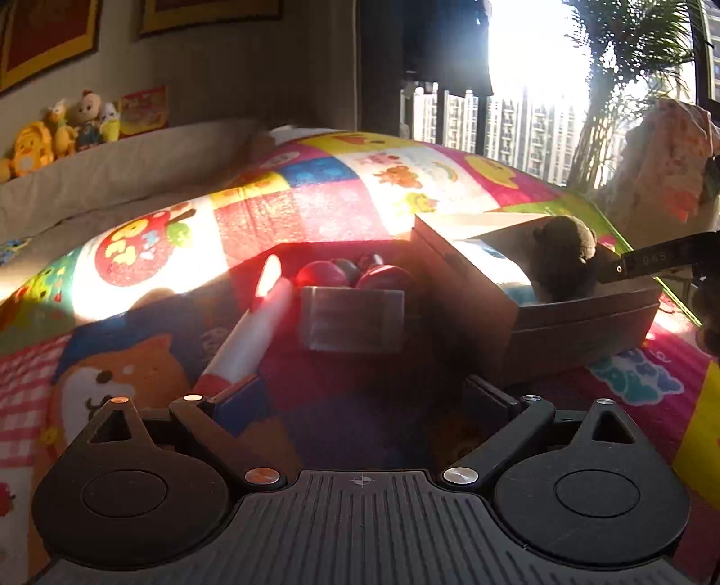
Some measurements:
What depth would a depth sensor at the camera report for the marker at 256,333, in cm? Return JSON.
=> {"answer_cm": 23.2}
What depth would a depth sensor at the camera report for the spot at pixel 637,229, in cm? Return JSON.
=> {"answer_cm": 79.1}
What depth would a depth sensor at the camera report for the grey case at 351,319, in cm? Return JSON.
=> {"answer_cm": 24.7}
What depth would a depth sensor at the camera report for the play mat at 342,211, in cm? Return JSON.
=> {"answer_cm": 40.5}
